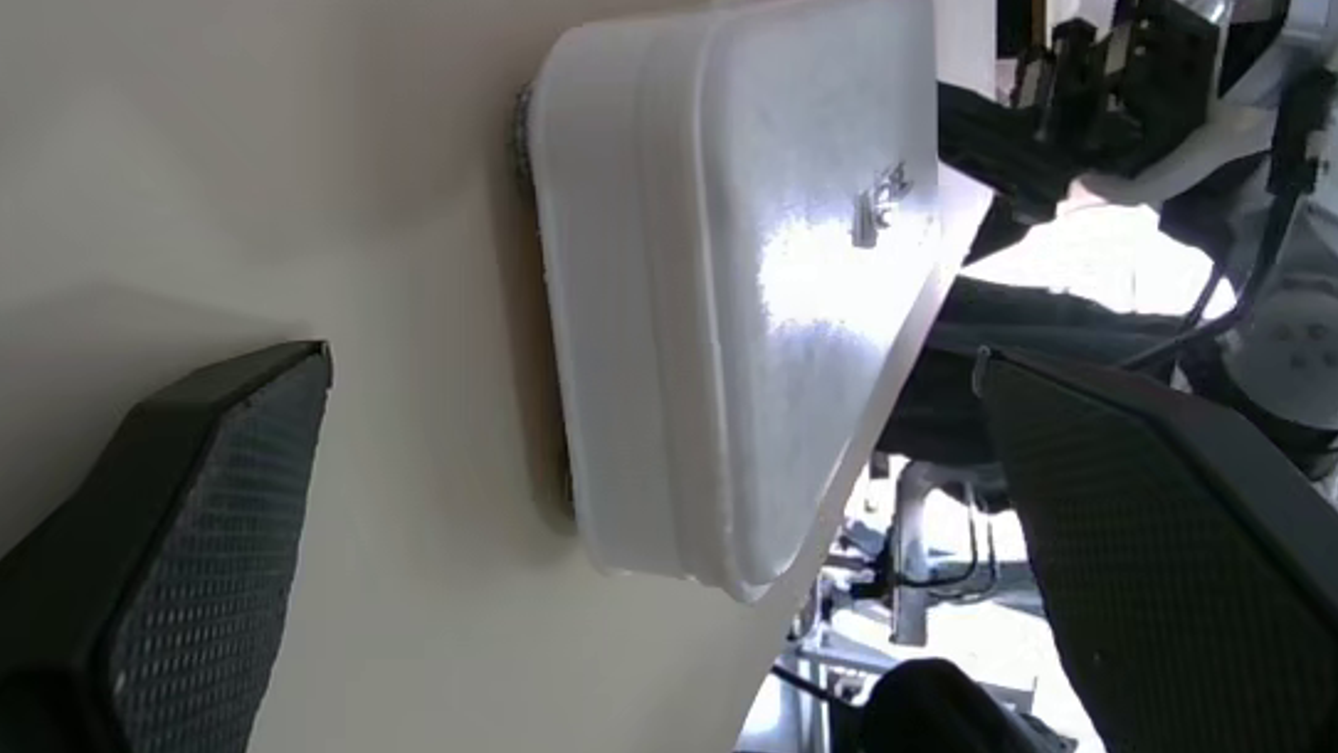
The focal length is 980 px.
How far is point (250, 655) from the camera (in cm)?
7.6
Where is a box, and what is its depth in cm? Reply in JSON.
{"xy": [744, 277], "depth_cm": 11.8}
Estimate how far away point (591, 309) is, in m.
0.122
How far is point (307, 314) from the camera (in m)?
0.101
